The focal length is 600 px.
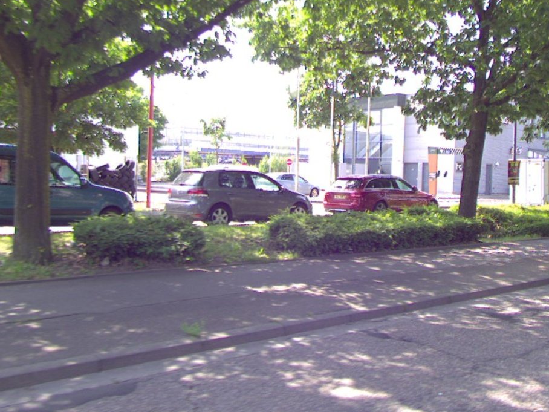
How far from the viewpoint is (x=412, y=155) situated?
47.7 m

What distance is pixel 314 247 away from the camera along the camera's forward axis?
10.8m

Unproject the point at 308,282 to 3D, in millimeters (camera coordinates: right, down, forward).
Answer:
(476, 1015, 8345)

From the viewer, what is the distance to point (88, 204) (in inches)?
480

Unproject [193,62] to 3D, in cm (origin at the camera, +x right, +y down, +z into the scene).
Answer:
(-137, -234, 1014)

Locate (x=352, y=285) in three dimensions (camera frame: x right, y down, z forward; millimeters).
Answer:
(1092, 1061, 8410)

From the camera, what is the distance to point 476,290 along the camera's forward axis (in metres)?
8.57

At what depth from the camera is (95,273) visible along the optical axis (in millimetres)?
8298

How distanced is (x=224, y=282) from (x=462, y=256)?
572cm

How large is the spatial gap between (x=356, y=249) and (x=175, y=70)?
4.70 m

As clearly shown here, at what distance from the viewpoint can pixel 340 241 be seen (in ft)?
36.9

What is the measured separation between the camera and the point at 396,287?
8.39 meters

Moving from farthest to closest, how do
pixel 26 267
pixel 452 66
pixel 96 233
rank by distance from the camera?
pixel 452 66, pixel 96 233, pixel 26 267

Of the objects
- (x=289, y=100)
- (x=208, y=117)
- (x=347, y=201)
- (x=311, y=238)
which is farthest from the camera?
(x=208, y=117)

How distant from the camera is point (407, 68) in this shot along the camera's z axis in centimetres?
1784

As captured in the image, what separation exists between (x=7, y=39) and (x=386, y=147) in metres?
43.5

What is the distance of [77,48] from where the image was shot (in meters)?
8.54

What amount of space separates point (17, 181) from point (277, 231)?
15.1 ft

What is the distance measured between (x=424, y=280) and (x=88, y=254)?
504 cm

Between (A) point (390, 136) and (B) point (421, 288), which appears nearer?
(B) point (421, 288)

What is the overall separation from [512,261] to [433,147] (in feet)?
98.5

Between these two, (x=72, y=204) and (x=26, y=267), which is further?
(x=72, y=204)

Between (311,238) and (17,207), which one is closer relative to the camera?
(17,207)
